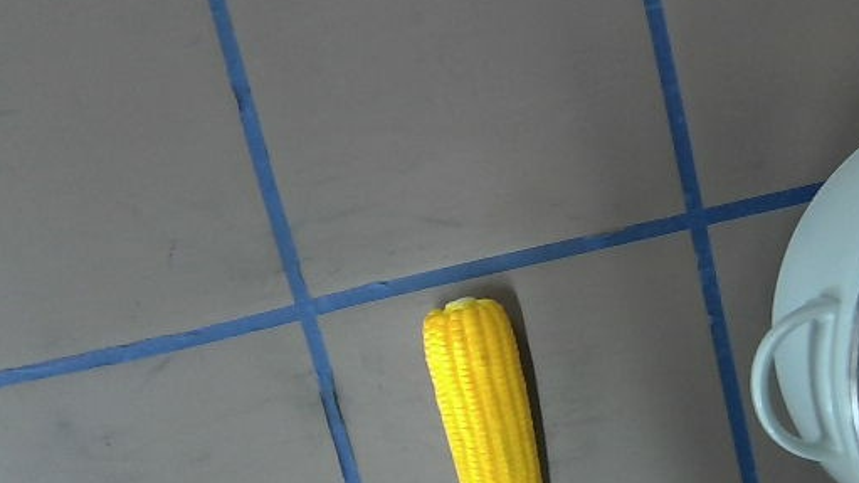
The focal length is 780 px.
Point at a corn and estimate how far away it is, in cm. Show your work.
Position in the image: (471, 349)
Endpoints: (454, 459), (534, 439)
Span in the image = √((534 - 454)² + (459 - 439)²) = 82 px
Real span ≈ 4.7 cm
Depth = focal length · real span / span in the image = 780 · 4.7 / 82 = 44.7 cm
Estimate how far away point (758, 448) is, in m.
0.473
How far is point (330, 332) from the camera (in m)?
0.472
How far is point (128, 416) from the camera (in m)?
0.485
